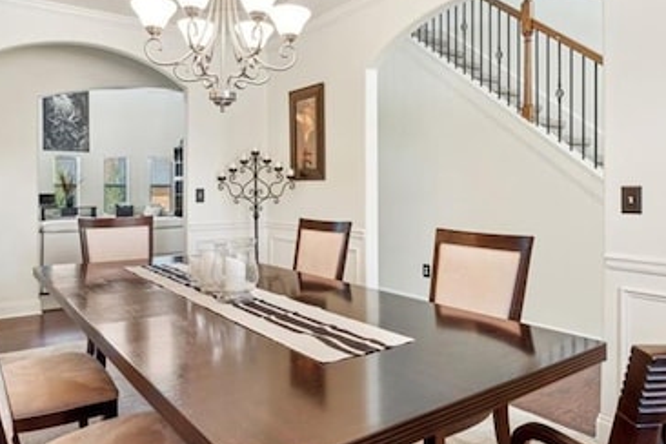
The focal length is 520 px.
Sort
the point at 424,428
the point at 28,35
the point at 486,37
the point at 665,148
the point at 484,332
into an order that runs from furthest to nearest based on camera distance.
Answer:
the point at 486,37
the point at 28,35
the point at 665,148
the point at 484,332
the point at 424,428

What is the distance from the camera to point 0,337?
4069 millimetres

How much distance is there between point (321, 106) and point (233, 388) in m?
3.28

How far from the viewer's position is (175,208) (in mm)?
9247

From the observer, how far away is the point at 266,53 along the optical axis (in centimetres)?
478

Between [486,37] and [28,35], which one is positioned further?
[486,37]

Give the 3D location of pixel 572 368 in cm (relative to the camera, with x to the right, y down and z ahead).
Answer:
(63, 38, 145)

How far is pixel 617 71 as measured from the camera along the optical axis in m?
2.38

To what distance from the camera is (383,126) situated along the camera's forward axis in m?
4.96

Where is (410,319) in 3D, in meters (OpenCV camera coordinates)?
(0.26, 0.33, 1.83)

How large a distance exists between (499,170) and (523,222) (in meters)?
0.45

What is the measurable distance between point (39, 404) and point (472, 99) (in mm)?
3704

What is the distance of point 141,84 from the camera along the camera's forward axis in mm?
5246

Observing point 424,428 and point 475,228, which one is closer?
point 424,428

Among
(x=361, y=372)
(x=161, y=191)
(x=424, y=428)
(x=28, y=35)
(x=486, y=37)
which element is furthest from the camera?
(x=161, y=191)

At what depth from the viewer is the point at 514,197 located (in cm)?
405

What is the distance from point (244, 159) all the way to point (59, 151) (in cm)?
506

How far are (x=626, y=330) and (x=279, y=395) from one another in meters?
1.90

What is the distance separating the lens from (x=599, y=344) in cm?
156

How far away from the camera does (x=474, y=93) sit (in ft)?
14.1

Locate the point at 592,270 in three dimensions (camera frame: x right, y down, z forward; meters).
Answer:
(1.79, 0.32, 3.73)

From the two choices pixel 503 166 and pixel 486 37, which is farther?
pixel 486 37

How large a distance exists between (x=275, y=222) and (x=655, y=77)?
328cm
